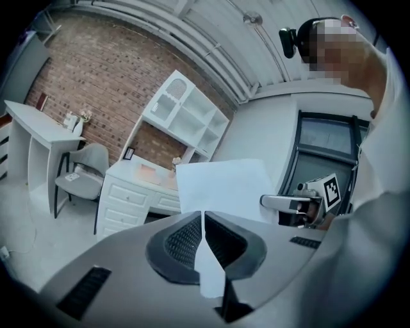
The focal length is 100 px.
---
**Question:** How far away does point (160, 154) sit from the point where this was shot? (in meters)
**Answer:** 1.309 meters

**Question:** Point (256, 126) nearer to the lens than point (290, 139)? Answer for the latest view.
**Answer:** No

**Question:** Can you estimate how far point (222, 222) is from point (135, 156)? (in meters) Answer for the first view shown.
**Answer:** 1.320 meters

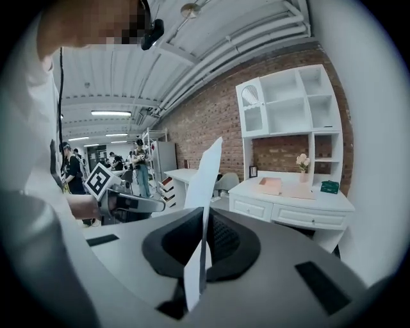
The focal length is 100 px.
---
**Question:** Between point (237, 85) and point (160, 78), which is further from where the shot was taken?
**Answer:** Point (160, 78)

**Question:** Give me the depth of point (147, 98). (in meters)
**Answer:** 2.532 meters

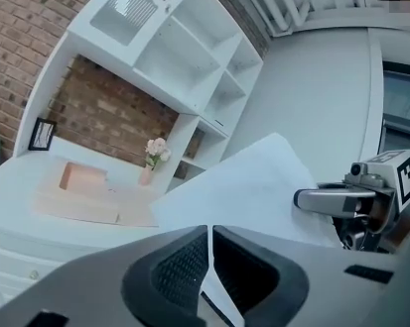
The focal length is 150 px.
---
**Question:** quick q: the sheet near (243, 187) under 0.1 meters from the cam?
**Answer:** No

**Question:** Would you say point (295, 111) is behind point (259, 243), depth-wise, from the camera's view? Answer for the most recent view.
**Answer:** Yes

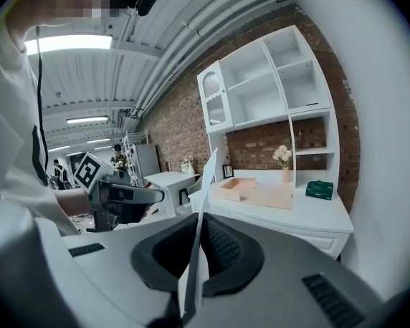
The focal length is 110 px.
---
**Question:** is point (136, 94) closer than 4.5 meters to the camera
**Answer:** Yes

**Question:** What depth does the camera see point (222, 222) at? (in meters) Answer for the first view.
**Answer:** 0.076 meters

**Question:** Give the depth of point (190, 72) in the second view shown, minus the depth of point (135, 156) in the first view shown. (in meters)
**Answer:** 0.281 meters

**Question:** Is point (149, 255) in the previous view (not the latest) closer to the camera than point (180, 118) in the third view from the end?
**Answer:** Yes

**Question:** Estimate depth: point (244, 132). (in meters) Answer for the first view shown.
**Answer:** 1.504 meters

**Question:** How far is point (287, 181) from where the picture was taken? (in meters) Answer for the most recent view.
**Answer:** 0.759 meters

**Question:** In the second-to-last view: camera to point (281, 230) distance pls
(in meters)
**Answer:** 0.170 meters

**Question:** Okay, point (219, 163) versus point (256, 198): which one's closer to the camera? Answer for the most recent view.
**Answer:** Point (256, 198)

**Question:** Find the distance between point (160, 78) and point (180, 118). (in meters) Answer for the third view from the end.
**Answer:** 1.170 meters

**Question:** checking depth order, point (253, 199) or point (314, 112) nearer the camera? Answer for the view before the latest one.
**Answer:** Point (253, 199)

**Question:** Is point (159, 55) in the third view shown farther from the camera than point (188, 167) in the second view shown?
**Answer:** No

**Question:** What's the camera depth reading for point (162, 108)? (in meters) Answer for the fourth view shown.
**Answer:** 2.274 meters

